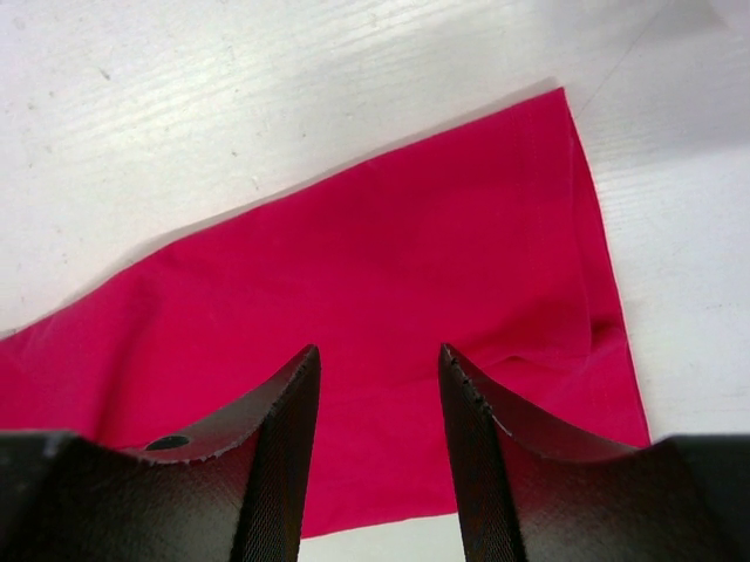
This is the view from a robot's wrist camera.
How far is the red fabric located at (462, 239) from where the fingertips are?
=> 0.092 meters
